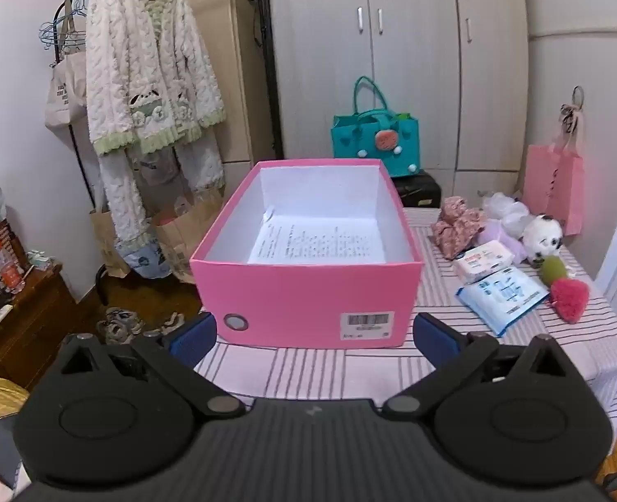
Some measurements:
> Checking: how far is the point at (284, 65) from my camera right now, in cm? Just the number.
97.6
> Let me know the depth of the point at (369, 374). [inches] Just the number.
11.0
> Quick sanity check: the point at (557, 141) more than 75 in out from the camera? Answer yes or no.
No
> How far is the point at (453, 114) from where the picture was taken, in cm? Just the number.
103.6
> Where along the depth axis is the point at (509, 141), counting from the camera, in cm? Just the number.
106.6
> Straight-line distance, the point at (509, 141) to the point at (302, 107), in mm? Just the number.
899
